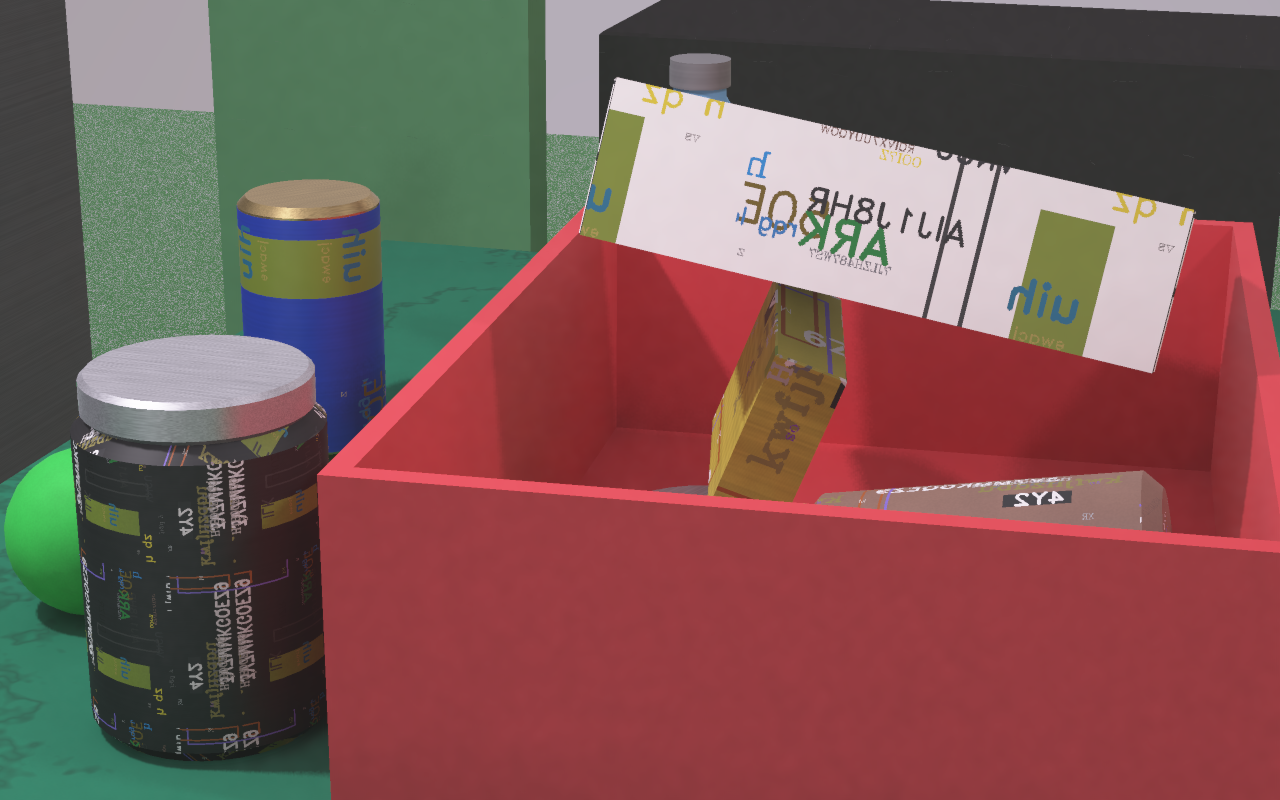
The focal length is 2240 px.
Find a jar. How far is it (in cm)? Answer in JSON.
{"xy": [201, 544], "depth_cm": 74.0}
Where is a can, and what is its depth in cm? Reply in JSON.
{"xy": [319, 290], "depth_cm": 102.7}
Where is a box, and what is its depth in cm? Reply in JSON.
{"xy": [779, 397], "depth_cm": 84.4}
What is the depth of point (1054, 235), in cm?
79.1
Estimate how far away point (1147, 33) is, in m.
3.003
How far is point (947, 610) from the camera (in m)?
0.667
